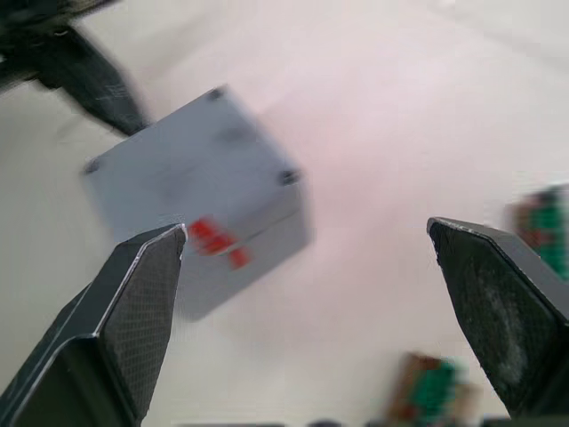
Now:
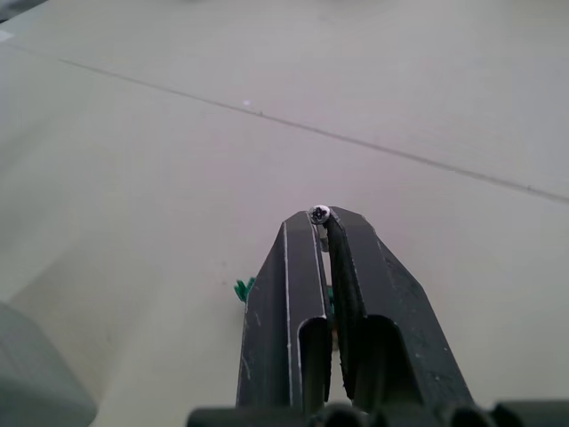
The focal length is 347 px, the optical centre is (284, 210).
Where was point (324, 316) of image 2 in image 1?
on the gripper
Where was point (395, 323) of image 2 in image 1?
on the gripper
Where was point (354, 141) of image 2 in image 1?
out of view
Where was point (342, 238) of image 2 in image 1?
on the gripper
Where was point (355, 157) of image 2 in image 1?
out of view
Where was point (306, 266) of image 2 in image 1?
on the gripper
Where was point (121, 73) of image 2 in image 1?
out of view
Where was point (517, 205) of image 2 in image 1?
out of view
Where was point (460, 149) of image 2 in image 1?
out of view
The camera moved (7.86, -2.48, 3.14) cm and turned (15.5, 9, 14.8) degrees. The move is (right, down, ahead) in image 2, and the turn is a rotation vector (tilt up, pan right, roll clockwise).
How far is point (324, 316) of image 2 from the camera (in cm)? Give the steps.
Same point in image 1: it moves with the camera, so can't triangulate
Depth by eye ≈ 6.0 cm
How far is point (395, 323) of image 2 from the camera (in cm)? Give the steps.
Same point in image 1: it moves with the camera, so can't triangulate
Depth by eye ≈ 5.9 cm
